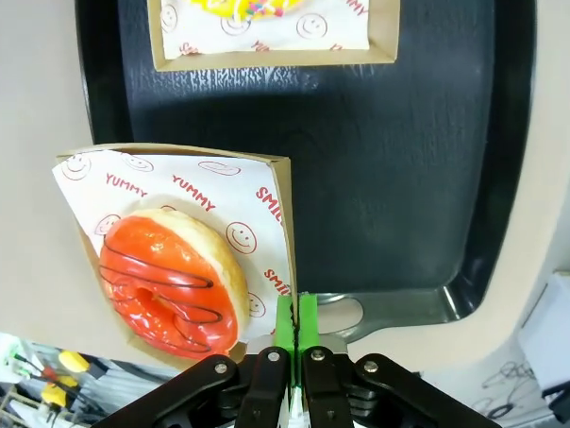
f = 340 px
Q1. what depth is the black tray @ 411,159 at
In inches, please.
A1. roughly 8.8in

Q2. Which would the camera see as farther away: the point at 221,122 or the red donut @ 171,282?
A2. the point at 221,122

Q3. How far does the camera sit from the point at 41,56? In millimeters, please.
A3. roughly 201mm

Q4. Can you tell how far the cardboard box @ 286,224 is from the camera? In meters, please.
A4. roughly 0.143m

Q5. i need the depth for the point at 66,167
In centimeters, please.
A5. roughly 14.6cm

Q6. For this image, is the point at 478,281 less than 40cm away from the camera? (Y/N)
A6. Y

